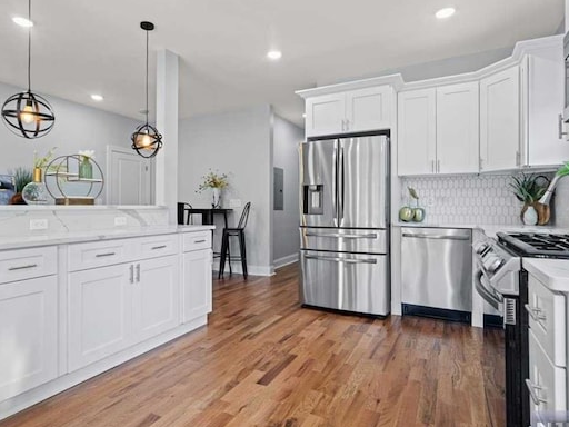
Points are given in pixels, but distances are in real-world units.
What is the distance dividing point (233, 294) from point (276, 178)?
2529 mm

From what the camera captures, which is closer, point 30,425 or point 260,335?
point 30,425

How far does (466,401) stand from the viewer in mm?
2029

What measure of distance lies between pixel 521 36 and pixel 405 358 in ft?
10.8

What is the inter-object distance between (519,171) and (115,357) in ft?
12.7

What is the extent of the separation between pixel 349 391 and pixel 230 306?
2.09m

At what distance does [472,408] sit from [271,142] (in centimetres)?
476

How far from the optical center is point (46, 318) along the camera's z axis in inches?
74.5

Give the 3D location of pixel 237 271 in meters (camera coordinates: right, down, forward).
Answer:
(-0.85, 1.03, 6.07)

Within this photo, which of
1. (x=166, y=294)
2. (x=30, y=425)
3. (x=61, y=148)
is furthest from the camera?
(x=61, y=148)

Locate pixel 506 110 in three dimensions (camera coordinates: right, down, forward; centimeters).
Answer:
(202, -94, 329)

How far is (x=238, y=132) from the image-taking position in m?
6.13

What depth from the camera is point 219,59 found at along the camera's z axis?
400cm

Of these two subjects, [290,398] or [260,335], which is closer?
[290,398]

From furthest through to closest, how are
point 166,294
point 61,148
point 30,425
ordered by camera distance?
point 61,148 > point 166,294 > point 30,425

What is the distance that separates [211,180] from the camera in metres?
6.12

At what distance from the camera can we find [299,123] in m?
7.29

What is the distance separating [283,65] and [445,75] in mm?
1851

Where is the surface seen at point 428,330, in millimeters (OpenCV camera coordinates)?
(1309, 1075, 3238)

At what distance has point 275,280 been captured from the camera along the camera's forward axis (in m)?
5.38

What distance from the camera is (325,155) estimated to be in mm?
3832

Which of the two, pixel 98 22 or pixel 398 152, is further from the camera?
pixel 398 152

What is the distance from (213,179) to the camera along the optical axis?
6085 millimetres
